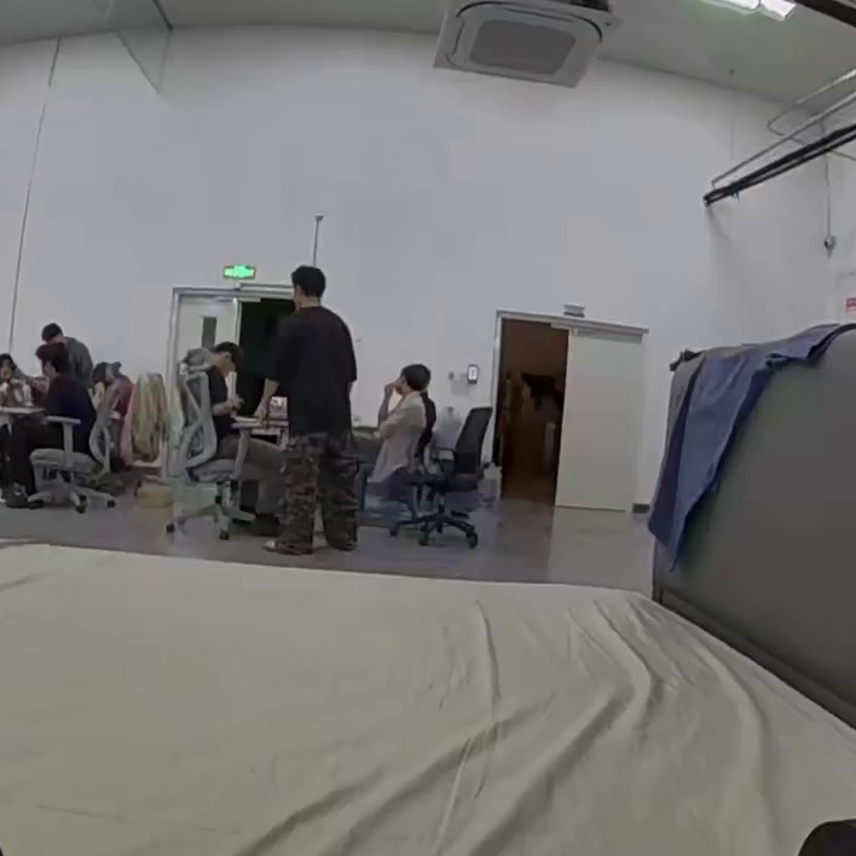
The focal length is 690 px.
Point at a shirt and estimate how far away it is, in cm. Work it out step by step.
Location: (313, 365)
Opposite edges: (309, 434), (313, 305)
Span in the image = √((313 − 309)² + (434 − 305)²) = 129 px
Actual span ≈ 75.2 cm
Depth = focal length × actual span ÷ span in the image = 690 × 75.2 ÷ 129 = 402.2 cm
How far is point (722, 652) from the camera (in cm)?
99.9
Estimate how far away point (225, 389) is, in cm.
408.1
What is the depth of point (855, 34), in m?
4.96
